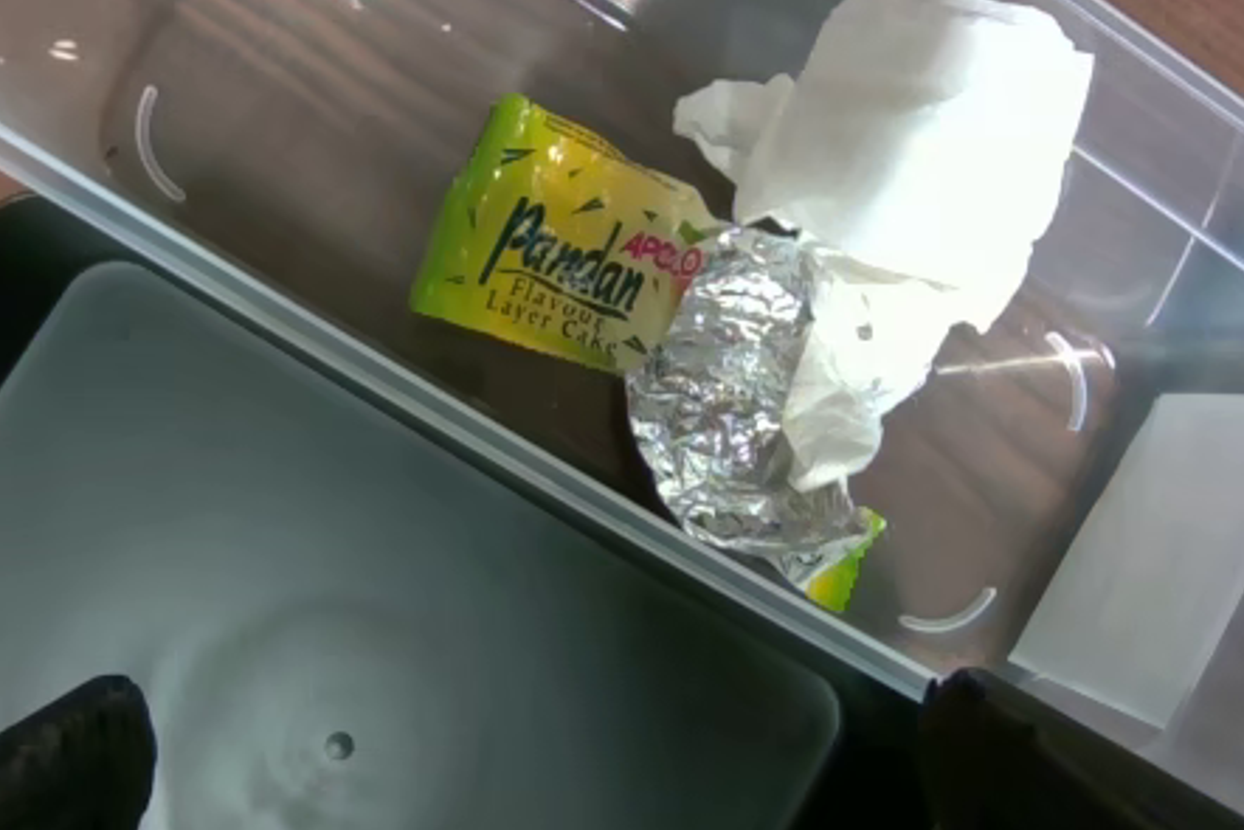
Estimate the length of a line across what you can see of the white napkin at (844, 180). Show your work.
Actual size ≈ 9.5 cm
Opposite edges: (735, 82), (997, 317)
Size in the image = √((997 − 735)² + (317 − 82)²) = 352 px
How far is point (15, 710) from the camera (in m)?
0.232
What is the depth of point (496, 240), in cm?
21.9
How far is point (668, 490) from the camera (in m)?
0.228
